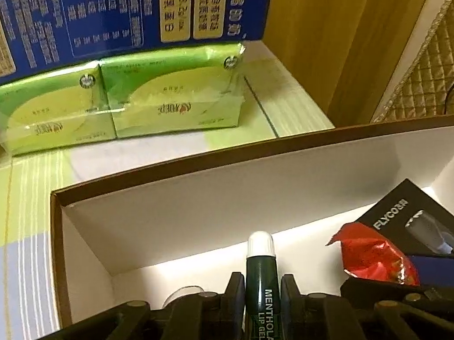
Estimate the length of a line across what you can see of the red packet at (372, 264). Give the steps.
Physical span ≈ 2.4 cm
Edge pixels: (362, 278), (390, 241)
Span in the image = sqrt((390 - 362)^2 + (278 - 241)^2) = 46 px
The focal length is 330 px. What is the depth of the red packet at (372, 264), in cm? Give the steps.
Distance from the camera = focal length * physical span / span in the image = 330 * 2.4 / 46 = 17.2 cm
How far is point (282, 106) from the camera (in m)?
0.375
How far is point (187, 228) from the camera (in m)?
0.218
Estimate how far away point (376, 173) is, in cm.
25.5
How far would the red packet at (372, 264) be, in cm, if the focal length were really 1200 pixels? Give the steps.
Distance from the camera = focal length * physical span / span in the image = 1200 * 2.4 / 46 = 62.6 cm
